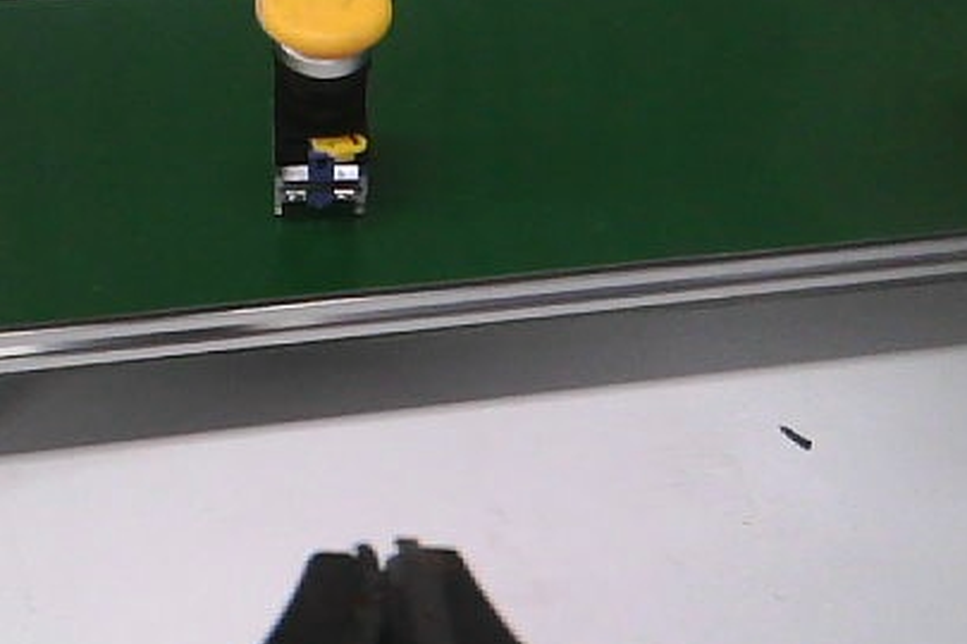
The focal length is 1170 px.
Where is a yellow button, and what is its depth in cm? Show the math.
Location: (323, 5)
Opposite edges: (256, 8), (390, 8)
Span in pixels = 390 − 256 = 134 px
Real span ≈ 3.7 cm
Depth = focal length × real span ÷ span in pixels = 1170 × 3.7 ÷ 134 = 32.3 cm
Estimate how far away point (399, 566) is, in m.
0.114
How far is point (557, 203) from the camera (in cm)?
38.9
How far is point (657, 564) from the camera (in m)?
0.395
